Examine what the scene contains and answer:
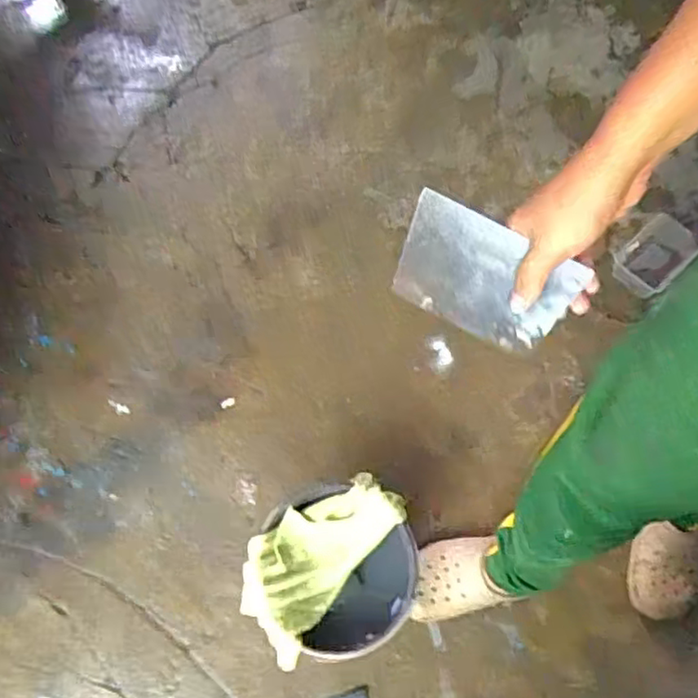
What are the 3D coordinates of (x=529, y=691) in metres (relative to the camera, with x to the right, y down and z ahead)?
(0.299, 0.566, 1.076)

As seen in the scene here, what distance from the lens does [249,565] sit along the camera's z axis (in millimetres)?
905

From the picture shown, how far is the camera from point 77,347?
1.309 meters

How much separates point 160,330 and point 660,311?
102.6cm

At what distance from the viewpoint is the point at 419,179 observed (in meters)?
1.601

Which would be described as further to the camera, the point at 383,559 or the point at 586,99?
the point at 586,99

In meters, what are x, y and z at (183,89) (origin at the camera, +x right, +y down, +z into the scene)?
(-0.423, -0.661, 1.658)

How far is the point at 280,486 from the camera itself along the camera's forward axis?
1161 mm

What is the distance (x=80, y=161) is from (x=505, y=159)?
99.9cm

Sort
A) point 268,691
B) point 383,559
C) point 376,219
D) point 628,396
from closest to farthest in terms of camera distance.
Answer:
point 628,396 → point 383,559 → point 268,691 → point 376,219

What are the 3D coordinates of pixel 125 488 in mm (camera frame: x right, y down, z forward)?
(-411, 256, 1199)

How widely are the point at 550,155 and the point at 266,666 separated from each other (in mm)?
1243

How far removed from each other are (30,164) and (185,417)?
0.712 m

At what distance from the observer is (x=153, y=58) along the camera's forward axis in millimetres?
1690

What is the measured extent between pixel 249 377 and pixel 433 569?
503 mm

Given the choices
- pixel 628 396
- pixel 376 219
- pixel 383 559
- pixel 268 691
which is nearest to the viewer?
pixel 628 396

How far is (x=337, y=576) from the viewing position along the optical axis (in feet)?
3.058

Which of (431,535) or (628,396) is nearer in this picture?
(628,396)

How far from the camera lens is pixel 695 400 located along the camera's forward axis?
53.9 cm

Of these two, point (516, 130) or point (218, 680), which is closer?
point (218, 680)

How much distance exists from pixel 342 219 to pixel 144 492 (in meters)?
0.704

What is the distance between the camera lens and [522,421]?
4.152 ft

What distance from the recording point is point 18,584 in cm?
112.8
